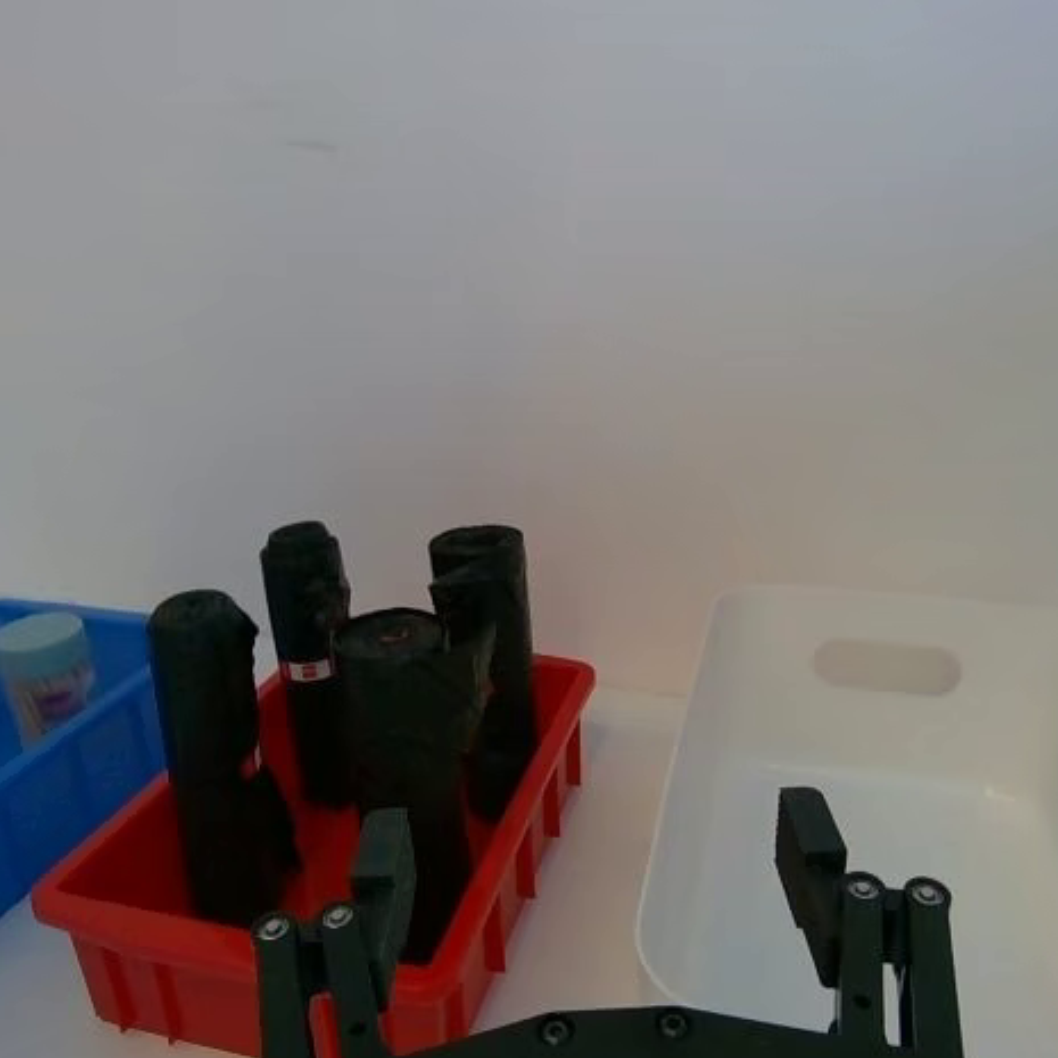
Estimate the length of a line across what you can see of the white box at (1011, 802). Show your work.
Actual span: about 21.0 cm
Edge pixels: (965, 1033), (1049, 613)
Span in the image = sqrt((1049 - 965)^2 + (1033 - 613)^2) = 428 px
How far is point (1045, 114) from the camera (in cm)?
43.7
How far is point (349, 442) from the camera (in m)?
0.613
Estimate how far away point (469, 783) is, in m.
0.477
